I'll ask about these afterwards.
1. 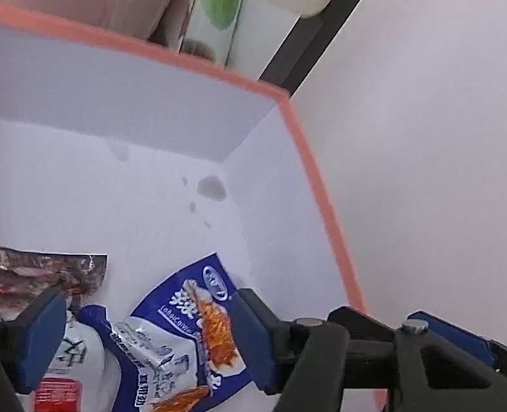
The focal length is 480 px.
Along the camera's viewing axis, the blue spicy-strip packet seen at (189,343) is 36 centimetres out.
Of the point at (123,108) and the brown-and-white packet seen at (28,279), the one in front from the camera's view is the brown-and-white packet seen at (28,279).
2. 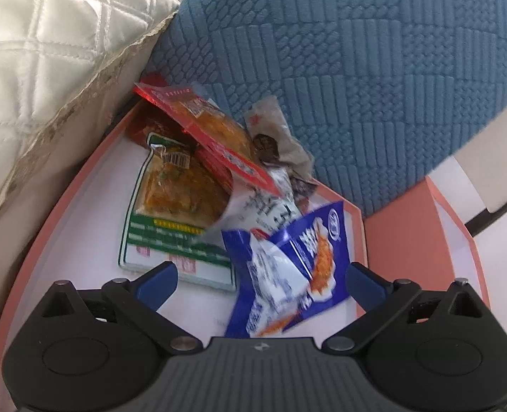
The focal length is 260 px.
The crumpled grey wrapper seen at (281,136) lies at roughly 25 centimetres from the camera.
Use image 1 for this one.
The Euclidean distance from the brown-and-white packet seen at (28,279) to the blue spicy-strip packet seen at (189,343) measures 13 centimetres.
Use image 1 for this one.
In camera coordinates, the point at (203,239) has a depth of 45 centimetres.
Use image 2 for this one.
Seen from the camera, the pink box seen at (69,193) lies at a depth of 17 centimetres.
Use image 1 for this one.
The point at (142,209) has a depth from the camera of 42 centimetres.
